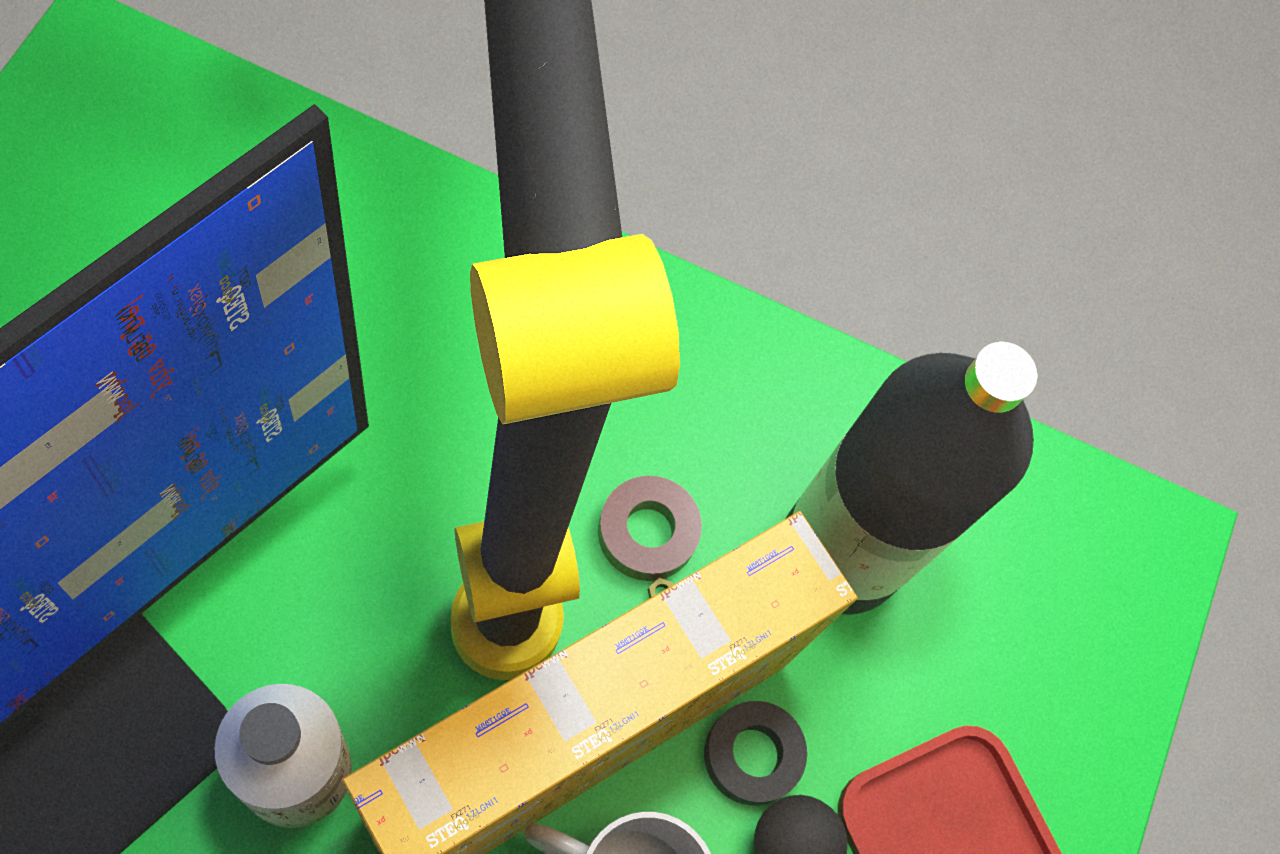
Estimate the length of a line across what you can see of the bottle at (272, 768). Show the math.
Actual span ≈ 6.5 cm
Edge pixels: (241, 800), (331, 710)
Span in pixels = √((331 − 241)² + (800 − 710)²) = 127 px
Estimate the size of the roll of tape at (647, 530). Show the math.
Actual span ≈ 7.0 cm
Edge pixels: (628, 575), (670, 480)
Span in pixels = √((670 − 628)² + (575 − 480)²) = 104 px
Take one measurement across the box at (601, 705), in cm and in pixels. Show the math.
Actual span ≈ 27.5 cm
Edge pixels: (373, 839), (837, 568)
Span in pixels = √((837 − 373)² + (839 − 568)²) = 537 px
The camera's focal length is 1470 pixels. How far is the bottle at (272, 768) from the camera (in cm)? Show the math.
Distance = focal length × actual span ÷ span in pixels = 1470 × 6.5 ÷ 127 = 75.2 cm
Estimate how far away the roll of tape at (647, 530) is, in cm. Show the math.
Distance = focal length × actual span ÷ span in pixels = 1470 × 7.0 ÷ 104 = 98.9 cm
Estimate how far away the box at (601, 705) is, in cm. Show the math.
Distance = focal length × actual span ÷ span in pixels = 1470 × 27.5 ÷ 537 = 75.3 cm
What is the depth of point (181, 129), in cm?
104.0
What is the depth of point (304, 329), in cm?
71.2
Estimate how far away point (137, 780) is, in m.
0.87
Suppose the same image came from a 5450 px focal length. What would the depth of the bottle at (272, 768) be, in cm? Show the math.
Distance = focal length × actual span ÷ span in pixels = 5450 × 6.5 ÷ 127 = 278.9 cm
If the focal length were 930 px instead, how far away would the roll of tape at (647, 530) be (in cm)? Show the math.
Distance = focal length × actual span ÷ span in pixels = 930 × 7.0 ÷ 104 = 62.6 cm
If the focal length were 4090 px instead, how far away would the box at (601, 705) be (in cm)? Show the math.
Distance = focal length × actual span ÷ span in pixels = 4090 × 27.5 ÷ 537 = 209.5 cm
